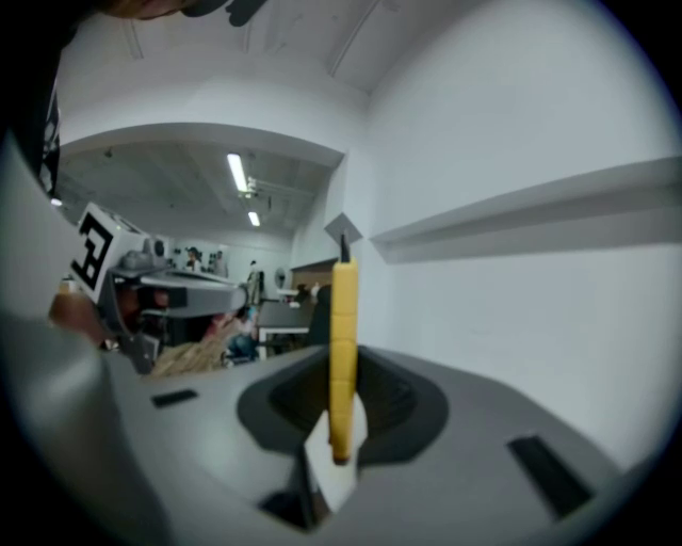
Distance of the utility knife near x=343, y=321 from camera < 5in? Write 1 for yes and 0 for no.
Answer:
1
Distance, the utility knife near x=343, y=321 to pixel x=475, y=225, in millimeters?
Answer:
Around 683mm.
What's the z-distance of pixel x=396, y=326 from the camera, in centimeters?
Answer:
Around 88.7cm.
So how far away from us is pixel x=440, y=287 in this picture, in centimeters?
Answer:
Around 65.4cm.
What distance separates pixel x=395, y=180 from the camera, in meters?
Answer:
Around 0.766m.
